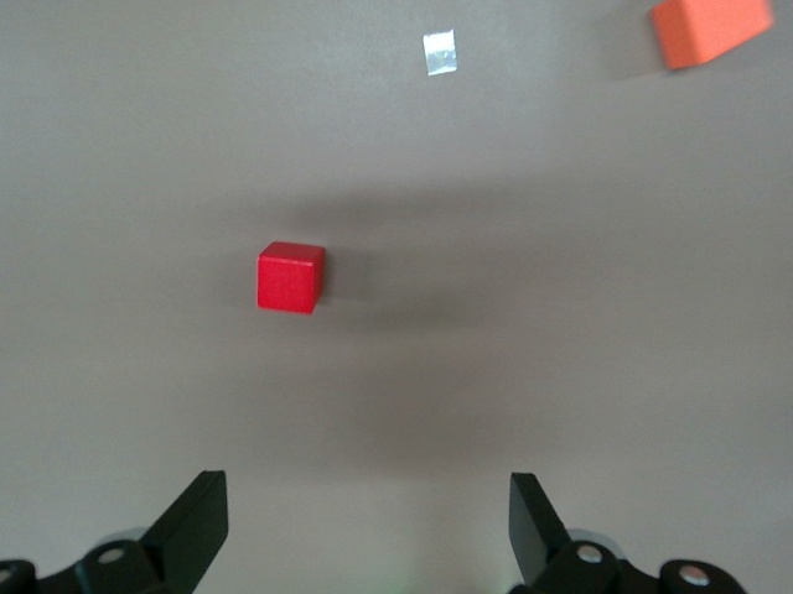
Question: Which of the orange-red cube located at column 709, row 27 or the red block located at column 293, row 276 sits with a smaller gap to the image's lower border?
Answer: the red block

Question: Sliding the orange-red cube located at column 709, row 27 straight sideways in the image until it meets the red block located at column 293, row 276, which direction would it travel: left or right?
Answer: left

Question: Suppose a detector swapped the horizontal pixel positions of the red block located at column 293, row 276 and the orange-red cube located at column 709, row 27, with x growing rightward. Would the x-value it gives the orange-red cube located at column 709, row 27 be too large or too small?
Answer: too small

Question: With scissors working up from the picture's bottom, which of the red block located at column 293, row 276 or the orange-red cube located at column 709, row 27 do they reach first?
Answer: the red block

